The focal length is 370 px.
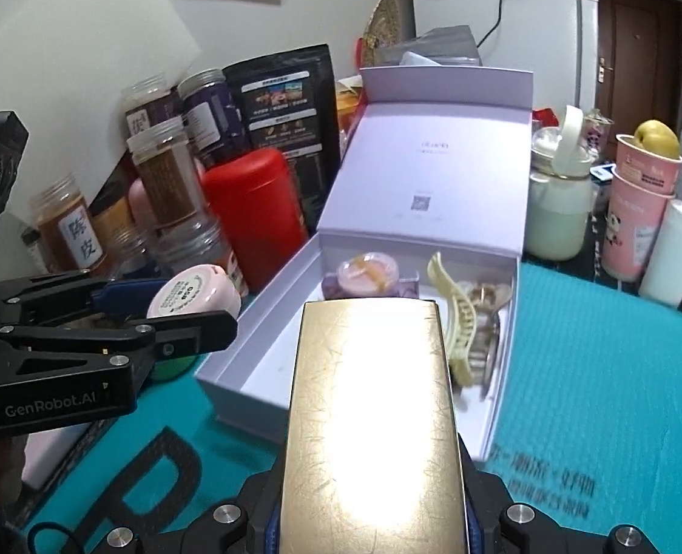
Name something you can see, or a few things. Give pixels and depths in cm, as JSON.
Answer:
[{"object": "lilac box", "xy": [273, 329], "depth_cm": 36.4}, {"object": "flat gold box", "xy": [376, 463], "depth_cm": 8.2}, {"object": "teal mat", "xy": [625, 414], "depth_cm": 22.8}]

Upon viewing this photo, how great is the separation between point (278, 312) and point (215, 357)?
94 mm

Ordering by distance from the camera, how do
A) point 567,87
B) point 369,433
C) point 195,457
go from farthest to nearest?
point 567,87 → point 195,457 → point 369,433

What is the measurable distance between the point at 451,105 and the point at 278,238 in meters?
0.28

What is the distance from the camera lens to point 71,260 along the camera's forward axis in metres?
0.31

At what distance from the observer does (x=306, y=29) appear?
0.68 metres

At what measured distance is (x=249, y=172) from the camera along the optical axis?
376mm

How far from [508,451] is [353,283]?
188 millimetres

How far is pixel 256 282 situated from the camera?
0.43 meters

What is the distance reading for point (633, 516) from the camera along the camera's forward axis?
0.16 meters

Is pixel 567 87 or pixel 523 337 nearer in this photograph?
pixel 523 337

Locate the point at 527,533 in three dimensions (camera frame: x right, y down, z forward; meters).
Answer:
(0.039, 0.052, 0.057)

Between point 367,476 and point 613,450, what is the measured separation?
25.2 cm

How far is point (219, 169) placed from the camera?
393 millimetres

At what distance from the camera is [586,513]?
0.17 m

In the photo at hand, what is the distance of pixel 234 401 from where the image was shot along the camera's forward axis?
0.26 metres

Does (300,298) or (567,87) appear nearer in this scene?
(300,298)

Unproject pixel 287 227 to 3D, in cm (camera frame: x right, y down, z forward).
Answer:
(-6.0, -5.6, 41.7)
